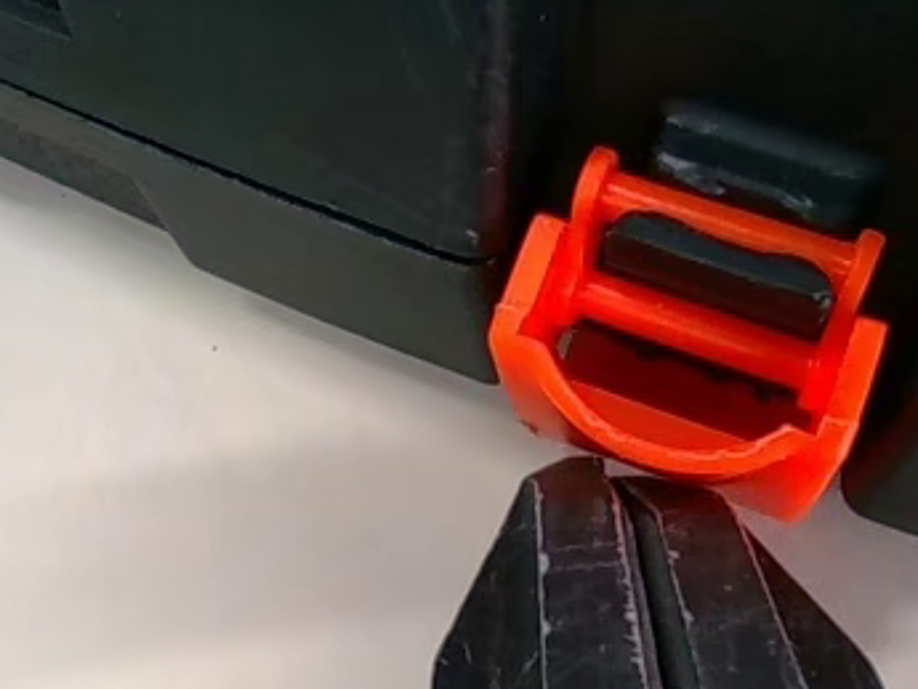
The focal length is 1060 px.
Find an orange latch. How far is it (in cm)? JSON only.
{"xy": [677, 387], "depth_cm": 8.7}
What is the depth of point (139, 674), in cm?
10.4
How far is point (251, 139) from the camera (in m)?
0.083
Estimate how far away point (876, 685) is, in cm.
6.6
